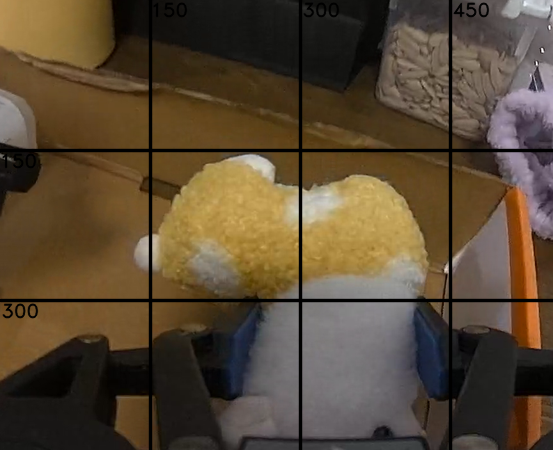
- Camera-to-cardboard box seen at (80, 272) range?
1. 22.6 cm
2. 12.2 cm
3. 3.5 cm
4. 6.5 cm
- 1.
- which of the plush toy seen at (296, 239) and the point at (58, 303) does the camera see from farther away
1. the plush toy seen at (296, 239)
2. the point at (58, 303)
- 2.
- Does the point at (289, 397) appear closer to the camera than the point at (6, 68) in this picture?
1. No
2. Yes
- 2.
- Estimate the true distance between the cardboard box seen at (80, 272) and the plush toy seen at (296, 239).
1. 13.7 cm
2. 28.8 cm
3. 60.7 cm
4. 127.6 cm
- 1.
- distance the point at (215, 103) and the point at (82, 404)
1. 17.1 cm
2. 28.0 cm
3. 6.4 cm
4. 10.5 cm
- 1.
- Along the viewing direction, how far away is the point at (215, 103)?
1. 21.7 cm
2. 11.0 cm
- 1.
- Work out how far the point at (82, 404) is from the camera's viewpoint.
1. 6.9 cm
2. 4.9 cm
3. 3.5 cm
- 1.
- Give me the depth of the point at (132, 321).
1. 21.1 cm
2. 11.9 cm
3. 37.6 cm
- 1.
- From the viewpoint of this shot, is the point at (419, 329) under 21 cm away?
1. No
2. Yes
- 2.
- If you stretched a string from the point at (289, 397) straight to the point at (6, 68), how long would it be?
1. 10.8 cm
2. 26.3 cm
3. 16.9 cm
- 2.
